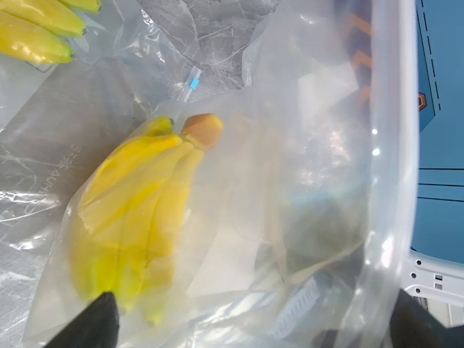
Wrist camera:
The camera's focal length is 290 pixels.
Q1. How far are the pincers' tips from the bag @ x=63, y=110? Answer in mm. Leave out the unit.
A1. 297

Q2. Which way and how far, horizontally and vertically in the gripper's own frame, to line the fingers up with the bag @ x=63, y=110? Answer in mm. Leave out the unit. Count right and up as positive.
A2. (-198, -20)

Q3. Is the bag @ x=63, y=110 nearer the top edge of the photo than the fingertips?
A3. yes

